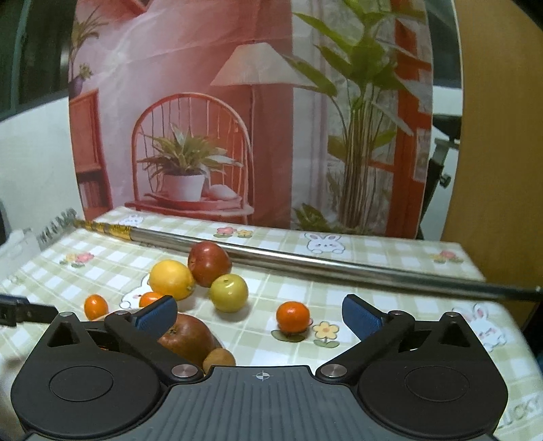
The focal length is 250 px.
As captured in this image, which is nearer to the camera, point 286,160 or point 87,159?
point 286,160

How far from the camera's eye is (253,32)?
508 mm

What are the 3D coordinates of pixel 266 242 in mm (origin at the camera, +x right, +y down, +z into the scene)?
(9, 10, 480)

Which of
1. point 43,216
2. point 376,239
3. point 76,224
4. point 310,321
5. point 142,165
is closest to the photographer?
point 310,321

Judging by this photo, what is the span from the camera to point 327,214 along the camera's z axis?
70.4cm

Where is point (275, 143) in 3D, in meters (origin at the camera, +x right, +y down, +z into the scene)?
(0.036, -0.252, 0.647)

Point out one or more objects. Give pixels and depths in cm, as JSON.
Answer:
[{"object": "small mandarin", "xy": [292, 317], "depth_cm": 26.4}, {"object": "small brown fruit", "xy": [218, 359], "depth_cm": 18.8}]

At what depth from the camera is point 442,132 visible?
67.5 cm

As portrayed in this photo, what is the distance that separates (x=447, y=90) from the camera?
790 millimetres

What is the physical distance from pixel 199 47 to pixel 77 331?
0.751 m

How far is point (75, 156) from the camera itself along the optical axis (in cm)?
76.0

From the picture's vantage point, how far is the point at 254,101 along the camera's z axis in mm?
603

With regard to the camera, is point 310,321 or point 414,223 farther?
point 414,223

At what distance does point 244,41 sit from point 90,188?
2.477 feet

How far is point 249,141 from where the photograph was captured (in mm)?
657

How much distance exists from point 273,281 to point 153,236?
24.6 cm

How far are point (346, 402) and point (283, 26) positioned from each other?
0.734 meters

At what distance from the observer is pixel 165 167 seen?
732mm
